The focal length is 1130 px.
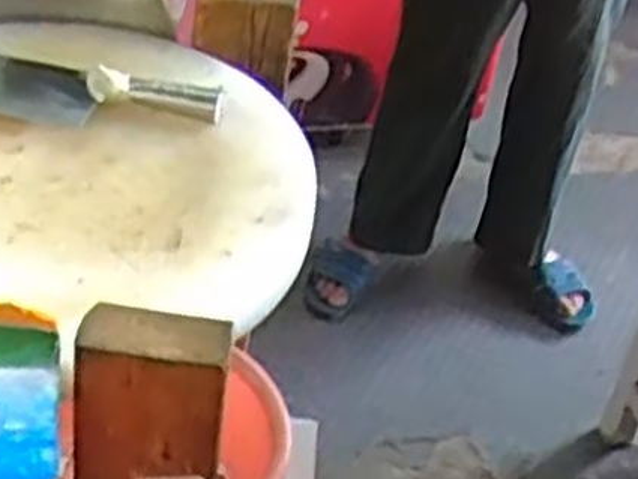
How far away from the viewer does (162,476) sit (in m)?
0.814

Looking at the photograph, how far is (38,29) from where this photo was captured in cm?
115.2

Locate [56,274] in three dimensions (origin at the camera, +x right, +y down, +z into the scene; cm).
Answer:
(-21.1, 2.8, 89.8)

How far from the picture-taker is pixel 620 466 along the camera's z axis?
1.804 m

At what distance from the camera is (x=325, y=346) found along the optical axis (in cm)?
201.2

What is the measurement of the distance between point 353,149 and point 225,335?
63.92 inches

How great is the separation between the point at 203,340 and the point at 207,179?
269 mm

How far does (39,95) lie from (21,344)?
1.131 feet

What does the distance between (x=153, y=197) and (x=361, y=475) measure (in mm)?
920

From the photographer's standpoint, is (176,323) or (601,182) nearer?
(176,323)

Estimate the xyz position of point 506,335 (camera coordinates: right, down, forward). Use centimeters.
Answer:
(34.2, 17.5, 210.8)

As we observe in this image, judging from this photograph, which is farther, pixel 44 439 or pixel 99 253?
pixel 99 253

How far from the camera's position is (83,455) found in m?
0.827

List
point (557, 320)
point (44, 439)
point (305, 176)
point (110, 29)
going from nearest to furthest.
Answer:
point (44, 439), point (305, 176), point (110, 29), point (557, 320)

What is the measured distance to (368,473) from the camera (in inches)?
70.40

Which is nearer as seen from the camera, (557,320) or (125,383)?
(125,383)

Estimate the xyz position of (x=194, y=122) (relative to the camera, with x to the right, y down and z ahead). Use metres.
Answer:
(-0.117, -0.110, 1.054)

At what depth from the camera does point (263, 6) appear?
44.53 inches

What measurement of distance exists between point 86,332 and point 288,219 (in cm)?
27.4

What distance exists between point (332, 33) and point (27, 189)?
1329 mm

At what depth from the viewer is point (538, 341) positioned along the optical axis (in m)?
2.119

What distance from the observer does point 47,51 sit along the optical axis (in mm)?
1103

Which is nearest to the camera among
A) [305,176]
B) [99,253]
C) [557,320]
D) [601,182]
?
[99,253]
